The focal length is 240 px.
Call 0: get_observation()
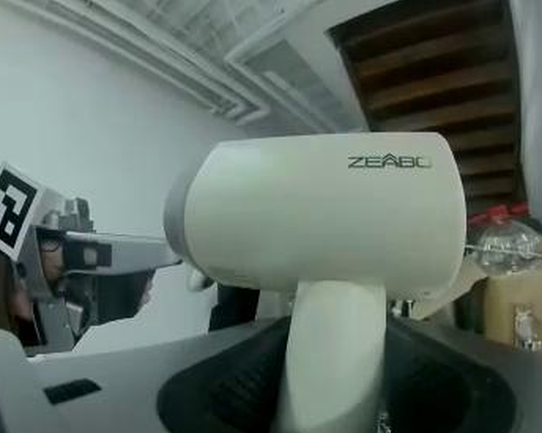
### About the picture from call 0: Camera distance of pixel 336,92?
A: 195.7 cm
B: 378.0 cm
A

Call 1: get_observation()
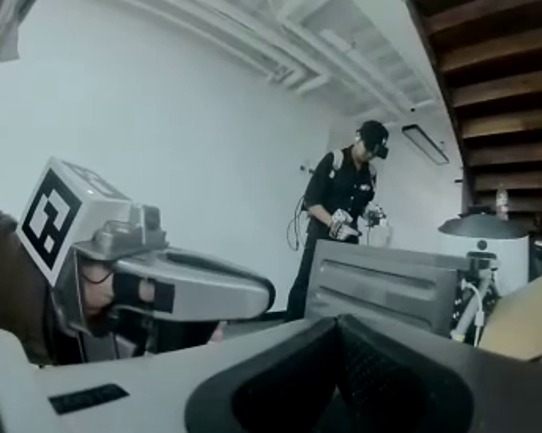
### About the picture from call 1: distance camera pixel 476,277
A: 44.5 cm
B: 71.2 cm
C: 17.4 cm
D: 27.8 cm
A

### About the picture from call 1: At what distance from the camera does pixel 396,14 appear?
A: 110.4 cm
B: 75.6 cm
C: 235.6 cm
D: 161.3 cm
A

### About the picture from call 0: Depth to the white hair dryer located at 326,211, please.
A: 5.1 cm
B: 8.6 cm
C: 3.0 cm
B

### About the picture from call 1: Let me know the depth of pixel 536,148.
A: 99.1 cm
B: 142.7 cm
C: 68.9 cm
A

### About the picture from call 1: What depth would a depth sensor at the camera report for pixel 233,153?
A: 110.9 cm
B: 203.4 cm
B

